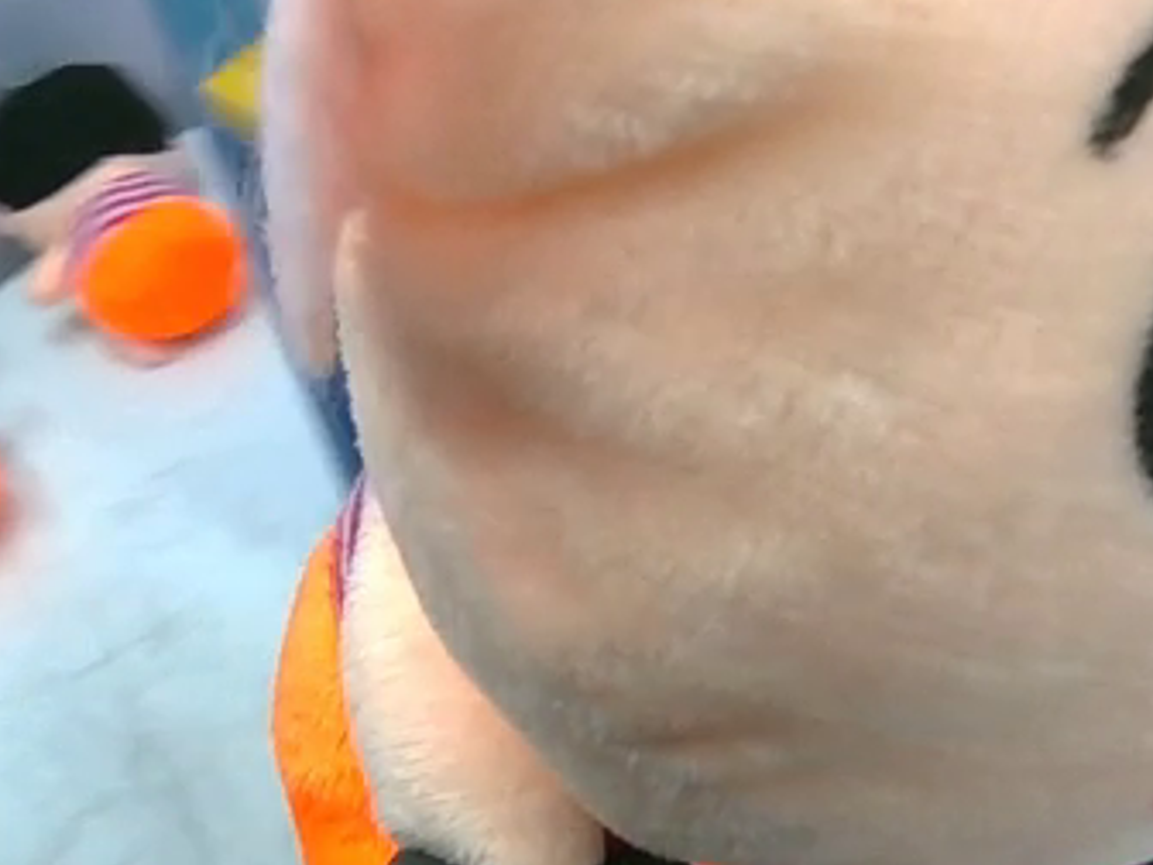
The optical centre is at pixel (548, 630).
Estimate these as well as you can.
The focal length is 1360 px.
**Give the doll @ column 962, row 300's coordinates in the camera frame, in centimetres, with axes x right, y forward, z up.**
2.3, 7.5, 1.8

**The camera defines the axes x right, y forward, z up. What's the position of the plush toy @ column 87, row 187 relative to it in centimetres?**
-24.6, 71.6, 23.6

